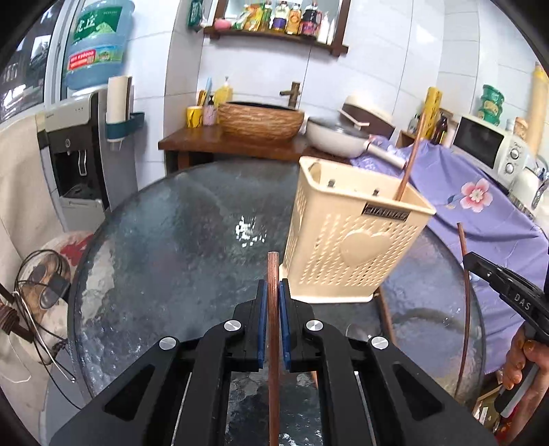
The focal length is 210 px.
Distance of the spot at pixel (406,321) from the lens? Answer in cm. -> 24.2
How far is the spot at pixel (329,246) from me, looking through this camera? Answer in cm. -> 19.2
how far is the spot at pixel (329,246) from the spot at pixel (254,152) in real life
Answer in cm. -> 65.4
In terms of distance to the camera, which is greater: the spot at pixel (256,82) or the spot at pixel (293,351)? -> spot at pixel (256,82)
